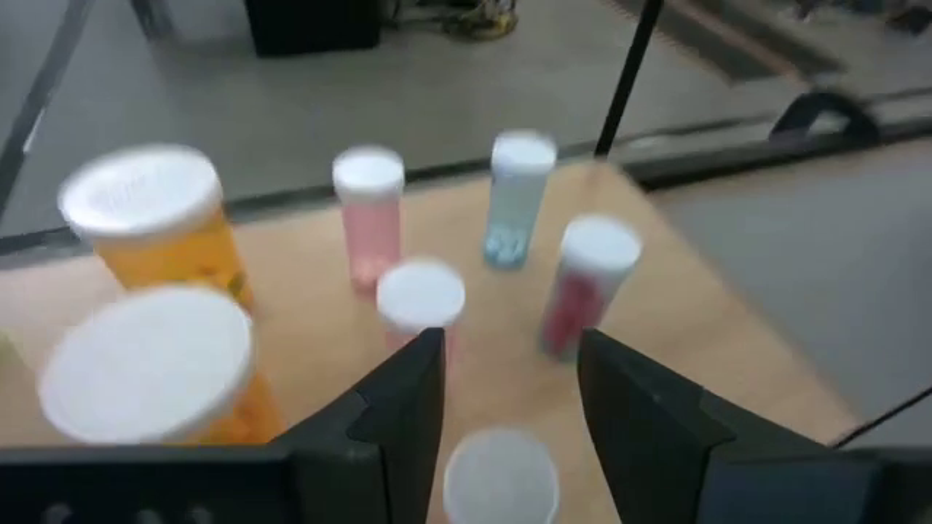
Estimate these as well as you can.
[request] relative to the pink bottle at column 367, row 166, is the round white cap at column 143, row 194 left or right in the picture?
[reply] left
[request] To steer the gripper toward the pink bottle, which vertical direction in the image is correct?
[reply] up
[request] If the gripper has to get away from the round white cap at column 143, row 194, which way should it move vertically in the image, down or up?
[reply] down
[request] Can you tell me whether moving the gripper 5.1 centimeters forward would leave its fingertips short of the pink bottle?
[reply] yes
